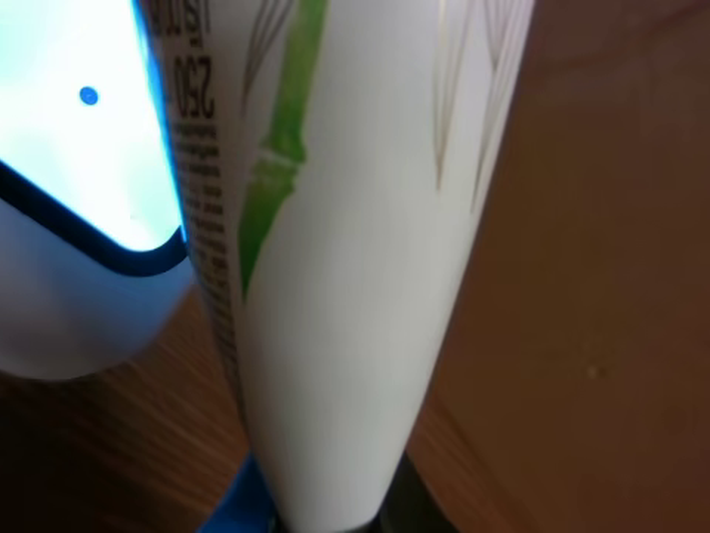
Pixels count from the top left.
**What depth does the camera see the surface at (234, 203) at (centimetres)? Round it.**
~5 cm

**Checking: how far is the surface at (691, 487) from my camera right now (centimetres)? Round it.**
~34 cm

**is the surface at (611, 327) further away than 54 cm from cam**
no

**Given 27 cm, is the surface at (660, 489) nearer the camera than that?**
no

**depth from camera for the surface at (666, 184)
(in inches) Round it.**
~8 in

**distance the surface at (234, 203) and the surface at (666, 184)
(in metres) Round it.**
~0.20 m

